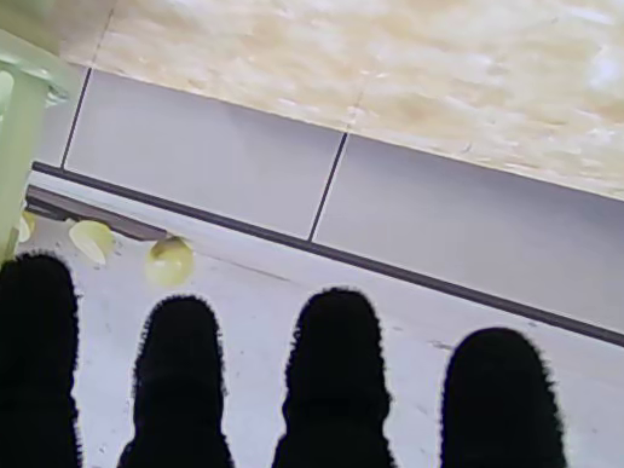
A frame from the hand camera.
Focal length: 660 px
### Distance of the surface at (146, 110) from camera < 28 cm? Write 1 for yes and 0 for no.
0

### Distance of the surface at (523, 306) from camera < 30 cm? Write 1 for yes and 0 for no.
0

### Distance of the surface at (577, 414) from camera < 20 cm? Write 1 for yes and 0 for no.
0

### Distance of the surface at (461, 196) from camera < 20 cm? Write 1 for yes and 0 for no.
0

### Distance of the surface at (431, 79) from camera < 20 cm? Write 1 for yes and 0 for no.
0

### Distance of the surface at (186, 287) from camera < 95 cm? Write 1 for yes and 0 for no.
1

